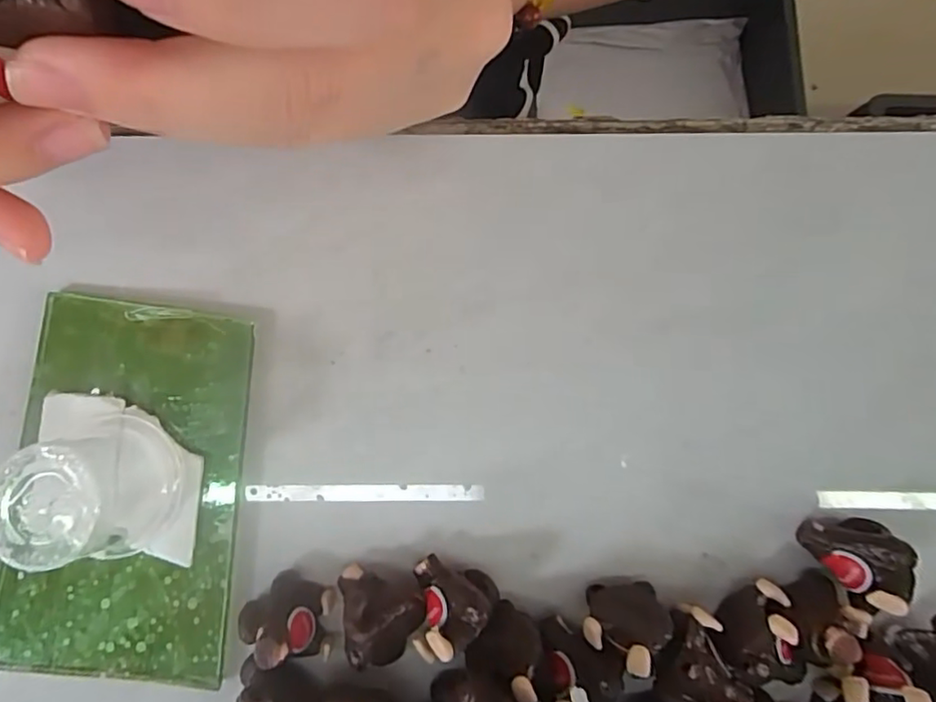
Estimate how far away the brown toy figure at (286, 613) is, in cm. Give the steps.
Opposite edges: (282, 571), (282, 662)
Actual size ≈ 2.4 cm
Size in the image = 662 - 571 = 91 px
Focal length ≈ 590 px
Depth = focal length · actual size / size in the image = 590 · 2.4 / 91 = 15.6 cm
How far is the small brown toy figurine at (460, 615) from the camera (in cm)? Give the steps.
Opposite edges: (432, 553), (432, 661)
Actual size ≈ 2.9 cm
Size in the image = 661 - 553 = 108 px
Depth = focal length · actual size / size in the image = 590 · 2.9 / 108 = 15.8 cm
